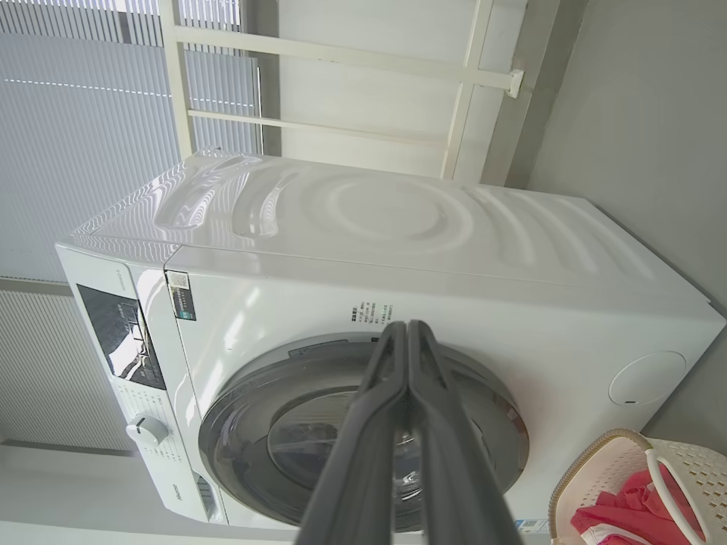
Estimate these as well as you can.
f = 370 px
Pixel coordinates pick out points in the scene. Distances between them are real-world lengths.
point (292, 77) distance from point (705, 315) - 125.8 centimetres
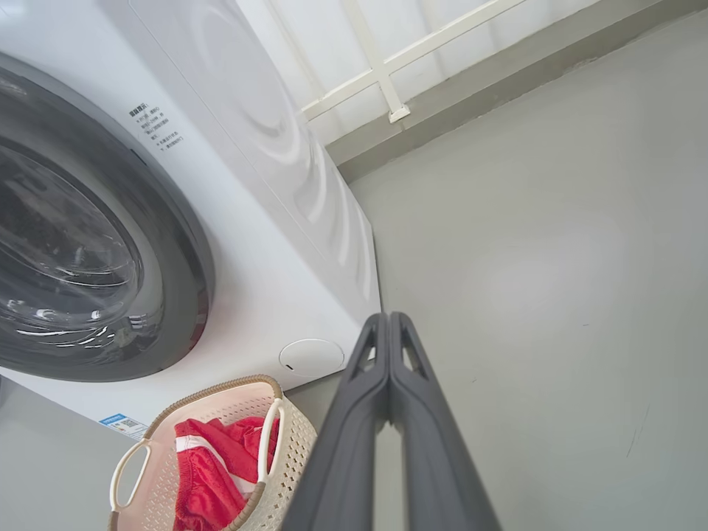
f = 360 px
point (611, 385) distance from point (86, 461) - 119.3 centimetres
